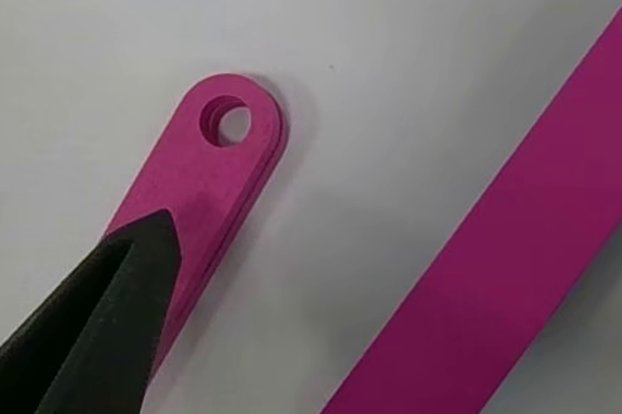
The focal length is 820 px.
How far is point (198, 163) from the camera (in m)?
0.140
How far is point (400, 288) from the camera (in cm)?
14.2
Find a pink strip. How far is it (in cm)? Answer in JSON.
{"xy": [487, 294], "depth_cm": 12.8}
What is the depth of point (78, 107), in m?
0.152
